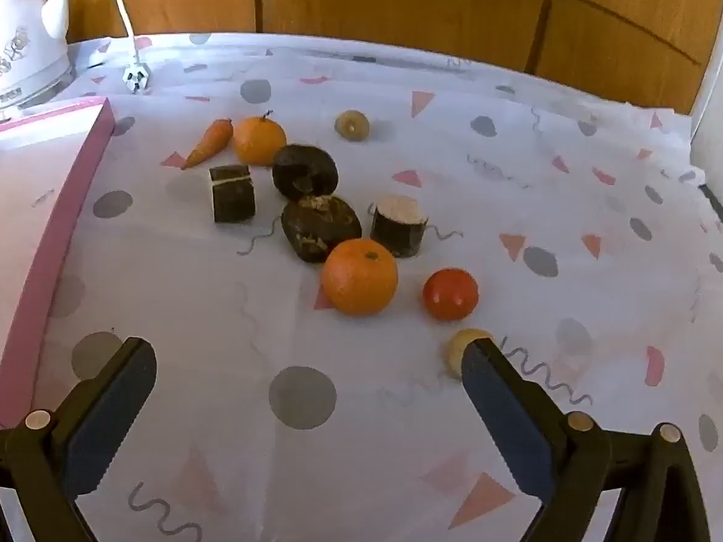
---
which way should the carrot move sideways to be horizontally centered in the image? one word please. right
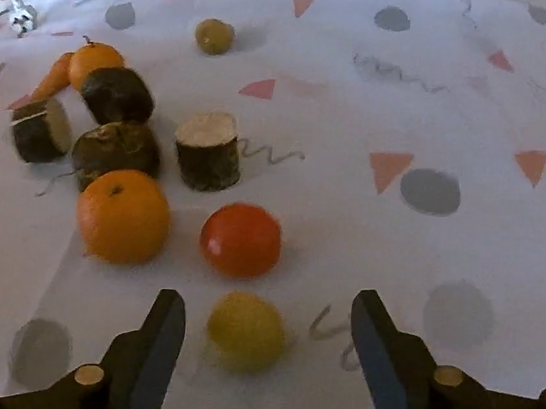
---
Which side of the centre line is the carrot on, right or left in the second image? left
